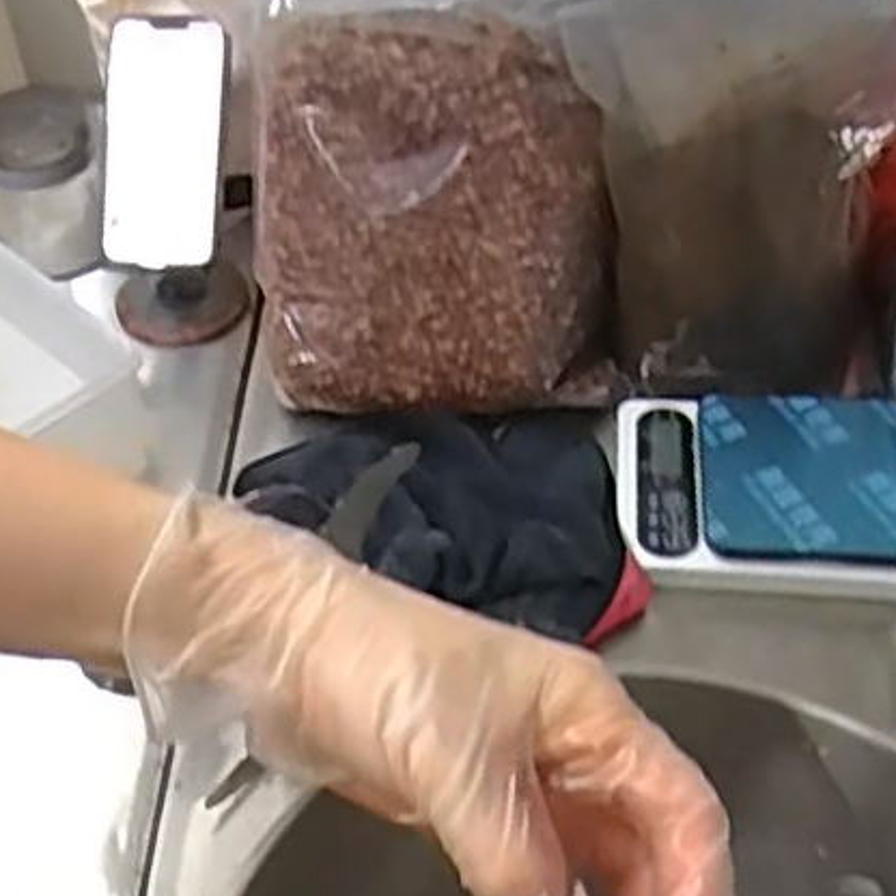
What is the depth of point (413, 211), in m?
0.75
